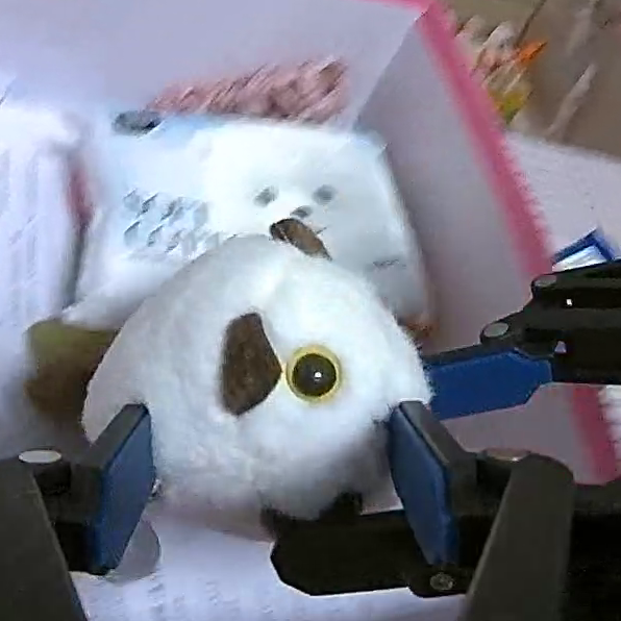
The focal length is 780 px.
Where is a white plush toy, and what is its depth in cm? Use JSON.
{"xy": [270, 366], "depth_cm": 14.7}
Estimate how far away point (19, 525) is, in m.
0.085
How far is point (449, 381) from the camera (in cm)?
19.2
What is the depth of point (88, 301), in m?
0.270
